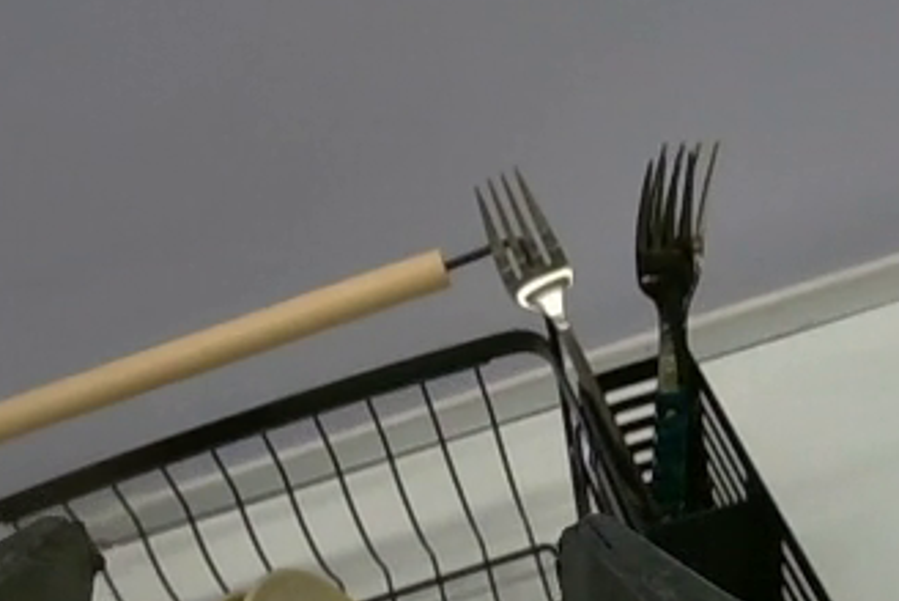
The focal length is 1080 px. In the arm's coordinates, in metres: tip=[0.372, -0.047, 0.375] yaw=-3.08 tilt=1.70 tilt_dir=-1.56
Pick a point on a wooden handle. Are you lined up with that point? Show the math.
Wooden handle: pixel (423, 273)
Going straight down, the gripper lands: below the picture
Error right in the picture ≈ -0.020 m
Error up in the picture ≈ 0.282 m
Picture right, in the arm's axes = (cos(yaw), sin(yaw)) = (cos(-3.08), sin(-3.08)) = (-0.998, -0.062)
Picture up, in the arm's axes = (-sin(yaw), cos(yaw)) = (0.062, -0.998)
Move = error right × picture right + error up × picture up = -0.020 × (-0.998, -0.062) + 0.282 × (0.062, -0.998) = (0.037, -0.280) m
Goal = tip + move = (0.372, -0.047) + (0.037, -0.280) = (0.409, -0.327) m
Length of the move = √(0.037² + (-0.280)²) = 0.282 m
Lined up (within 0.02 m)? 0.282 ≥ 0.02, so no
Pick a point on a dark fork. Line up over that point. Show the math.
Dark fork: pixel (672, 196)
Going straight down, the gripper lands: below the picture
Error right in the picture ≈ 0.085 m
Error up in the picture ≈ 0.254 m
Picture right, in the arm's axes = (cos(yaw), sin(yaw)) = (cos(-3.08), sin(-3.08)) = (-0.998, -0.062)
Picture up, in the arm's axes = (-sin(yaw), cos(yaw)) = (0.062, -0.998)
Move = error right × picture right + error up × picture up = 0.085 × (-0.998, -0.062) + 0.254 × (0.062, -0.998) = (-0.069, -0.259) m
Goal = tip + move = (0.372, -0.047) + (-0.069, -0.259) = (0.303, -0.306) m
Length of the move = √((-0.069)² + (-0.259)²) = 0.268 m
Lined up already (within 0.02 m)? 0.268 ≥ 0.02, so no
